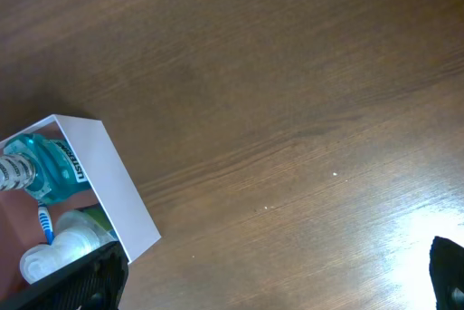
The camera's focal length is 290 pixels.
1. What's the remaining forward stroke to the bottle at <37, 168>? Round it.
Around 7 in.
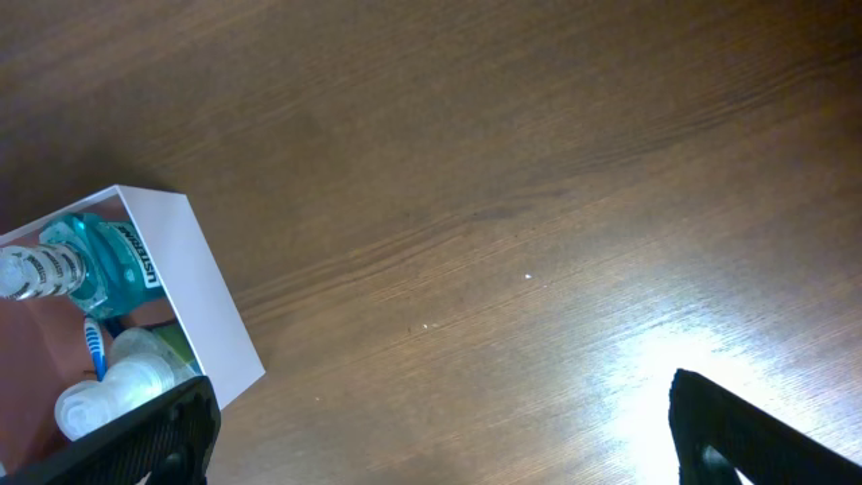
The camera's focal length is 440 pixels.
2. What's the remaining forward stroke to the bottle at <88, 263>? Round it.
Around 7 in.
